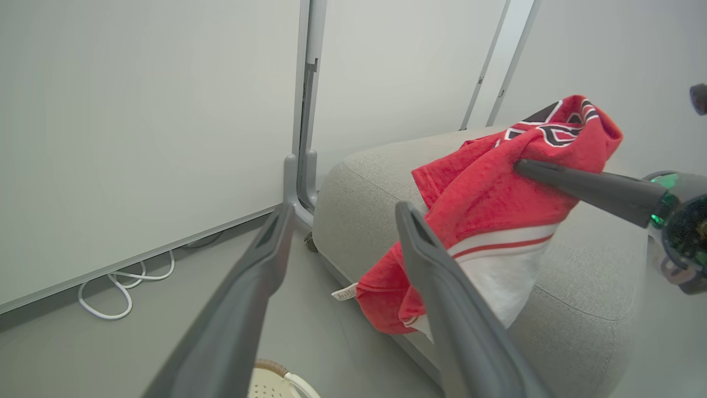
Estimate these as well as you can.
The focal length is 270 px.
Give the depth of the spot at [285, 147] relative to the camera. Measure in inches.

30.1 in from the camera.

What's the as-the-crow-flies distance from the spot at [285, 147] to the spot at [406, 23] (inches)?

Around 22.2 in.

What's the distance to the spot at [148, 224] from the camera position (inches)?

Maybe 22.8 in.

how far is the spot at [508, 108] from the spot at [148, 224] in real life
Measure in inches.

Looks like 61.1 in.

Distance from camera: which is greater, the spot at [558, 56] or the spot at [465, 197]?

The spot at [558, 56] is further.

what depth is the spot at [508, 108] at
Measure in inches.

It's 53.7 in away.

